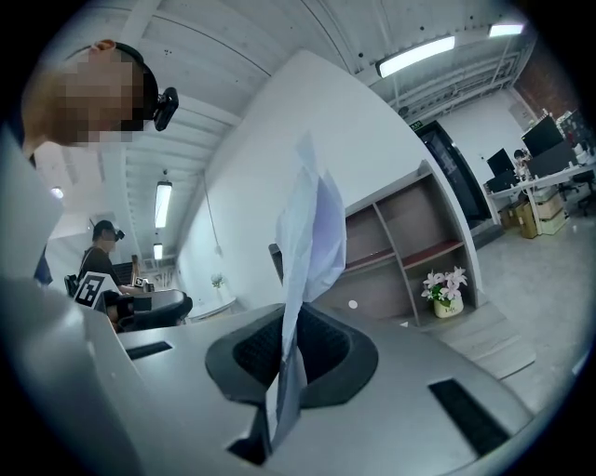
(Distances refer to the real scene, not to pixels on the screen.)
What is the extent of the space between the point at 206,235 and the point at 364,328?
2.26 meters

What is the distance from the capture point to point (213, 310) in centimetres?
91.3

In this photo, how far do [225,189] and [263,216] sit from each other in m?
0.73

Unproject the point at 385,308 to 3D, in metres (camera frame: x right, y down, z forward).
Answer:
(0.443, 0.364, 0.594)

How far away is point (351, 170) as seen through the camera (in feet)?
2.15

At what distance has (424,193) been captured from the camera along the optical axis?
1.519ft

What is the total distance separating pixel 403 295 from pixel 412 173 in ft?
1.83

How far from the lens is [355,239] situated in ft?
2.20

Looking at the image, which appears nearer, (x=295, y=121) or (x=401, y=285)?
(x=401, y=285)

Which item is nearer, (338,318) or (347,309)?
(338,318)

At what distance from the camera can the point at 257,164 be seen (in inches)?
42.97

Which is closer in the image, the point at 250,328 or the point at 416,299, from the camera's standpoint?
the point at 250,328

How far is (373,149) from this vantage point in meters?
0.58

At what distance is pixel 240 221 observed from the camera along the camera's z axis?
128.0 cm

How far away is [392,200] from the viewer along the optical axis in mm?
546

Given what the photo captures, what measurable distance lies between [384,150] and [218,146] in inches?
77.00

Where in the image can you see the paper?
(312, 223)

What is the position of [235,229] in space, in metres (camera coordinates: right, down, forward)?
(-0.620, -0.067, 1.350)
